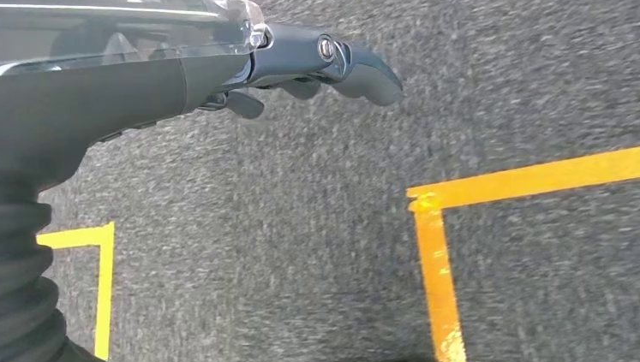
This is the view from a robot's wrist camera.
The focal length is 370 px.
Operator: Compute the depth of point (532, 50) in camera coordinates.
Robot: About 11.0 inches.
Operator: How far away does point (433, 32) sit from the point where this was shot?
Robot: About 12.0 inches.
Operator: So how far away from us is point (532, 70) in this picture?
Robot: About 11.0 inches.
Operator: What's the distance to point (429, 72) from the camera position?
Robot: About 12.1 inches.
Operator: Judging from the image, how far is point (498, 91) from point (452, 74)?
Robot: About 1.5 inches.
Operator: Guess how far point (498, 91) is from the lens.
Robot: About 11.4 inches.
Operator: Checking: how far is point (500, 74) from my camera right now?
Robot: About 11.4 inches.
